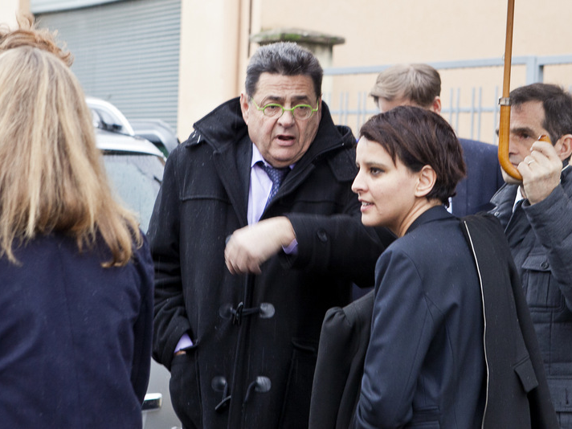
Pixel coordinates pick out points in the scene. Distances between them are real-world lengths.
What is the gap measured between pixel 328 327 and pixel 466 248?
1.38ft

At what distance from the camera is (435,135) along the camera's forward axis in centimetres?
243

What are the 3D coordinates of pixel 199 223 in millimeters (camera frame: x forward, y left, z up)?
(3082, 313, -33)

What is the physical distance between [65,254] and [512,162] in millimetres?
1869

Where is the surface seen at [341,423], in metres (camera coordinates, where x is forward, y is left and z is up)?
(2.25, -0.15, -0.55)

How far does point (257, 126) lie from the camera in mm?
3074

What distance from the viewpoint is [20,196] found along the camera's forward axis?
1.78 meters

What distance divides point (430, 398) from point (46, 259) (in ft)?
3.29

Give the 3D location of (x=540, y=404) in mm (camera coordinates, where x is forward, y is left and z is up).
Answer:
(2293, -685, -512)

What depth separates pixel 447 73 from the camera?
844 centimetres

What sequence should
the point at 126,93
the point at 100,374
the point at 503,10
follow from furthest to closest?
the point at 126,93 > the point at 503,10 > the point at 100,374

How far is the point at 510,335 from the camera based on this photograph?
2217 millimetres

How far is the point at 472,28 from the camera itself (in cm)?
878

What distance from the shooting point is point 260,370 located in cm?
296

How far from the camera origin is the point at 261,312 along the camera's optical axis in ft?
9.77

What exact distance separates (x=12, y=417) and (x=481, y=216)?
53.5 inches

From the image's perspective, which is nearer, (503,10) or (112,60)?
(503,10)

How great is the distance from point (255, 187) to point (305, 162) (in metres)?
0.21

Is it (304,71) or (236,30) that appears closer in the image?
(304,71)

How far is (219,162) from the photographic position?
3.12m

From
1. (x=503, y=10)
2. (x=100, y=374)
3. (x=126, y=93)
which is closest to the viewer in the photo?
(x=100, y=374)

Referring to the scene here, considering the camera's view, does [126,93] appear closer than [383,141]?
No

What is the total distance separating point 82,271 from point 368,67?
22.1ft
